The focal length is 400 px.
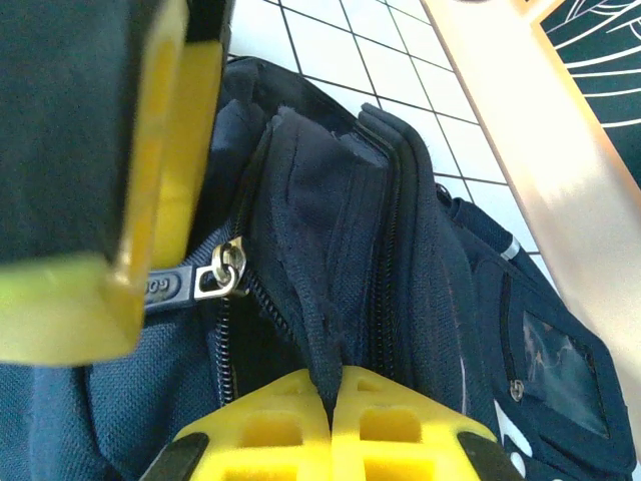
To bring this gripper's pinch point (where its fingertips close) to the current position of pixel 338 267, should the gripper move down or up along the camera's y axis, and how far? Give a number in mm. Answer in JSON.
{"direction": "up", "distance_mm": 28}

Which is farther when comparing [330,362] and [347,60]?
[347,60]

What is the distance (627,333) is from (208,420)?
0.537 m

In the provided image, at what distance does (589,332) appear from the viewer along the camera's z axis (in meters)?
0.357

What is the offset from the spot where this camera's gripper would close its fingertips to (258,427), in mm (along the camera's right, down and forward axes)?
(-13, -1, -22)

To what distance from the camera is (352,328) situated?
0.100 metres

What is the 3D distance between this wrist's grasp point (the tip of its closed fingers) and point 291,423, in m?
0.024

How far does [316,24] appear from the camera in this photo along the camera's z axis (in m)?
0.448

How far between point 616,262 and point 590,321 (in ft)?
0.252

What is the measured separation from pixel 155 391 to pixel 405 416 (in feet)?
0.192

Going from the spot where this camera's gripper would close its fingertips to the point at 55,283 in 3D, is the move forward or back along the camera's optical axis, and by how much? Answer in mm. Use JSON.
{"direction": "back", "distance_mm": 51}

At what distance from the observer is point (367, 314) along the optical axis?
0.104 m

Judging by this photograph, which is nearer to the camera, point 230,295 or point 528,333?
point 230,295

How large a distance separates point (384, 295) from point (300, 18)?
16.70 inches

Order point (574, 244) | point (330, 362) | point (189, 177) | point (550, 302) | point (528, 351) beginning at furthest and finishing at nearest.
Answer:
1. point (574, 244)
2. point (550, 302)
3. point (528, 351)
4. point (189, 177)
5. point (330, 362)

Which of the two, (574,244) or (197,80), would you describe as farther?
(574,244)

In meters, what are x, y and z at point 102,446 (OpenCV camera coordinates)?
(-0.050, 0.046, 0.090)

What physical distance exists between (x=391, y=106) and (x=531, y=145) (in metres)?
0.223

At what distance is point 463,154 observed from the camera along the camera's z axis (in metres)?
0.497

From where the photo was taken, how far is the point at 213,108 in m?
0.105

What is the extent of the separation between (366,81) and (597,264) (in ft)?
1.156

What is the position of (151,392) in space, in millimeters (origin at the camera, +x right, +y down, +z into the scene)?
(-40, 35, 92)

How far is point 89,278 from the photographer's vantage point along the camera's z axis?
0.044 metres

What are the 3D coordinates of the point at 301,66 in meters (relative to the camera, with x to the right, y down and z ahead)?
(-0.018, -0.180, 0.398)

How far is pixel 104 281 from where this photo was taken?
0.149ft

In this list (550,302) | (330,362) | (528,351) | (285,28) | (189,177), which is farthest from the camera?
(285,28)

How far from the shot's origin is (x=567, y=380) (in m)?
0.307
